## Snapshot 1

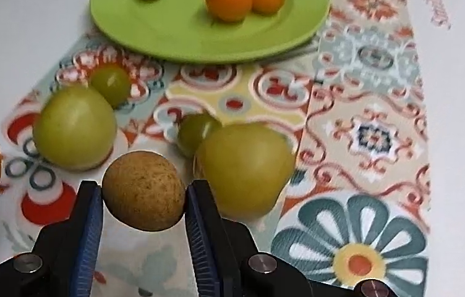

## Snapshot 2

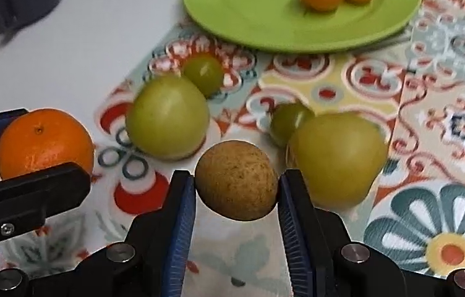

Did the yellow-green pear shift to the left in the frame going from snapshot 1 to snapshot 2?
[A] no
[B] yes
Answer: A
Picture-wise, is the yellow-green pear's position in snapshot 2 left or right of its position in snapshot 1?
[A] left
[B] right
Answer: B
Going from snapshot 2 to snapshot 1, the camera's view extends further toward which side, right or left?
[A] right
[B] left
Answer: A
